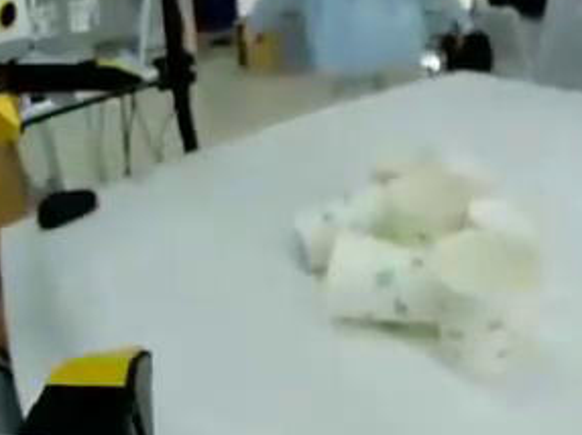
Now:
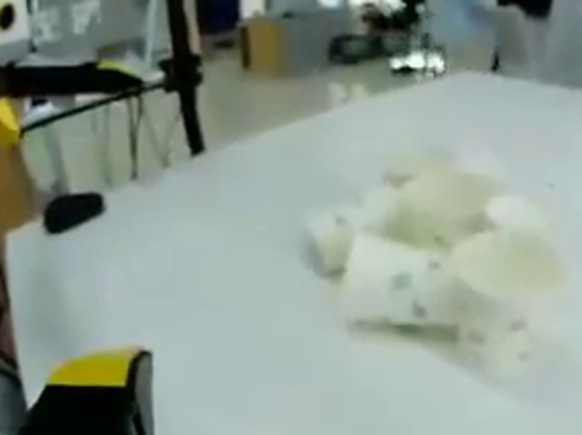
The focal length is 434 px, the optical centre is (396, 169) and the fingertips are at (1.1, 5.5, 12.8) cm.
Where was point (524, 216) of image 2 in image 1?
[507, 217]
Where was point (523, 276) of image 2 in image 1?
[505, 274]
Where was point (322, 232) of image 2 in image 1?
[309, 230]
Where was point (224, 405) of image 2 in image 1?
[212, 400]
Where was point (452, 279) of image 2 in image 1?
[432, 277]
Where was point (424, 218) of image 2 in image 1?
[409, 217]
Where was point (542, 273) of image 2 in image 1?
[523, 272]
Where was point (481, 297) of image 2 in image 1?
[459, 295]
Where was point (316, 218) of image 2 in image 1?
[304, 216]
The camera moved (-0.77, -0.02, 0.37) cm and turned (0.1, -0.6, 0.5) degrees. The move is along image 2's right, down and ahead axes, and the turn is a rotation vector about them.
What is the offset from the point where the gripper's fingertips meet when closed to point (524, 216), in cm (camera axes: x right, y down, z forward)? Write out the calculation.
Match in image 1: (507, 217)
Lens distortion: small
Corrected for the turn = (507, 217) rotated by (-0.1, 0.6, -0.5) degrees = (512, 217)
Shift in x = 512 − 524 = -12 px
Pixels from centre = 512 − 396 = 116 px
Depth = (focal length × move right − pixels from centre × move ahead) ÷ shift = (434 × (-0.77) − 116 × 0.37) ÷ (-12) = (-334.18 − 42.92) ÷ (-12) = -377.1 ÷ (-12) = 31.4 cm
Right of the camera ≈ 9.6 cm
Down from the camera ≈ 3.5 cm
Offset = (right, down, depth) − fingertips = (9.6, 3.5, 31.4) − (1.1, 5.5, 12.8) = (8.5, -2.0, 18.6) cm
Between the fingers? no
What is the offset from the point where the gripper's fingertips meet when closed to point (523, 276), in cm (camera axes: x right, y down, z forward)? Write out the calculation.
Match in image 1: (505, 274)
Lens distortion: too large to triangulate
Depth by eye ≈ 25.5 cm
Right of the camera ≈ 7.8 cm
Down from the camera ≈ 6.6 cm
Offset = (right, down, depth) − fingertips = (7.8, 6.6, 25.5) − (1.1, 5.5, 12.8) = (6.7, 1.1, 12.7) cm
Between the fingers? no
